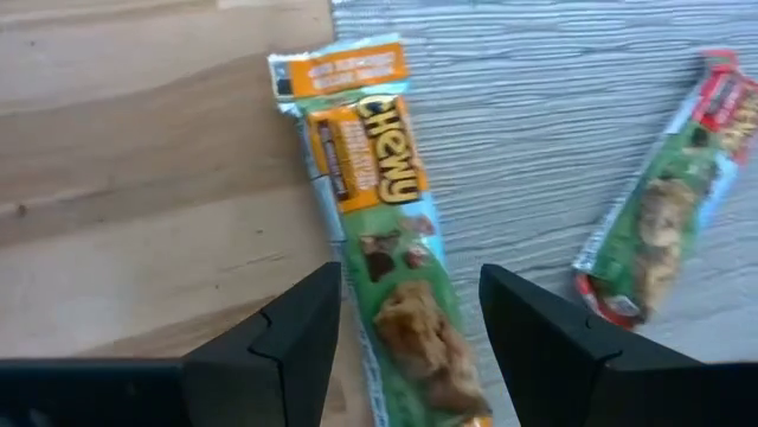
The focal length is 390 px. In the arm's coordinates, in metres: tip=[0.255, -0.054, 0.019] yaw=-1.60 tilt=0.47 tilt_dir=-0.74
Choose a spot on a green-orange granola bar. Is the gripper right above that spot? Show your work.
Green-orange granola bar: at (379, 225)
Going straight down, the gripper lands at: (412, 282)
Gap right in the image ≈ -0.009 m
Gap up in the image ≈ 0.017 m
Image right, in the arm's axes = (cos(yaw), sin(yaw)) = (cos(-1.60), sin(-1.60)) = (-0.029, -1.000)
Image up, in the arm's axes = (-sin(yaw), cos(yaw)) = (1.000, -0.029)
Move = gap right × image right + gap up × image up = -0.009 × (-0.029, -1.000) + 0.017 × (1.000, -0.029) = (0.017, 0.009) m
Goal = tip + move = (0.255, -0.054) + (0.017, 0.009) = (0.272, -0.045) m
Distance to move = √(0.017² + 0.009²) = 0.019 m
Lined up (within 0.02 m)? 0.019 < 0.02, so yes
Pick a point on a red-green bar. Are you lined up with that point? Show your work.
Red-green bar: at (663, 208)
Going straight down, the gripper lands at: (412, 282)
Gap right in the image ≈ 0.099 m
Gap up in the image ≈ 0.022 m
Image right, in the arm's axes = (cos(yaw), sin(yaw)) = (cos(-1.60), sin(-1.60)) = (-0.029, -1.000)
Image up, in the arm's axes = (-sin(yaw), cos(yaw)) = (1.000, -0.029)
Move = gap right × image right + gap up × image up = 0.099 × (-0.029, -1.000) + 0.022 × (1.000, -0.029) = (0.019, -0.100) m
Goal = tip + move = (0.255, -0.054) + (0.019, -0.100) = (0.274, -0.154) m
Distance to move = √(0.019² + (-0.100)²) = 0.102 m
Lined up (within 0.02 m)? 0.102 ≥ 0.02, so no
